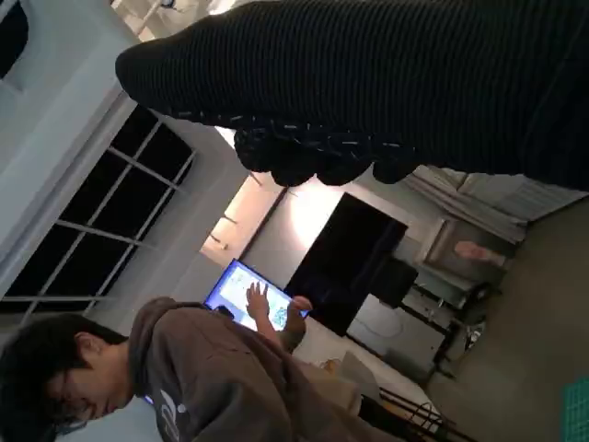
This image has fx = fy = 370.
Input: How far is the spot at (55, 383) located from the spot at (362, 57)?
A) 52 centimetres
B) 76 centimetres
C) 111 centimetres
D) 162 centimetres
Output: B
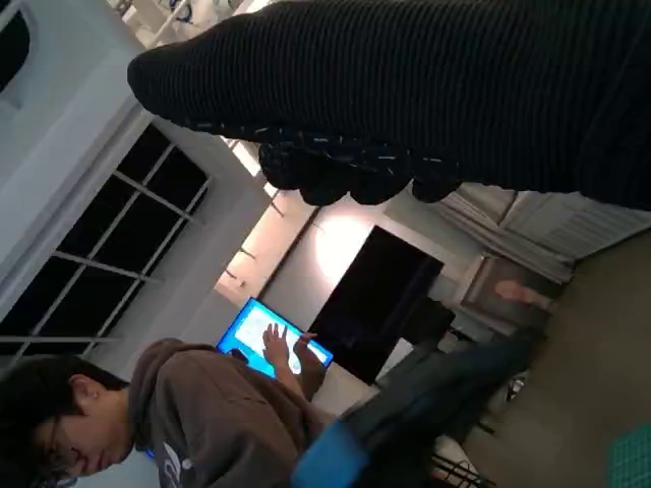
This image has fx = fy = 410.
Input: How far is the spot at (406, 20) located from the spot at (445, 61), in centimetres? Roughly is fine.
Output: 1 centimetre
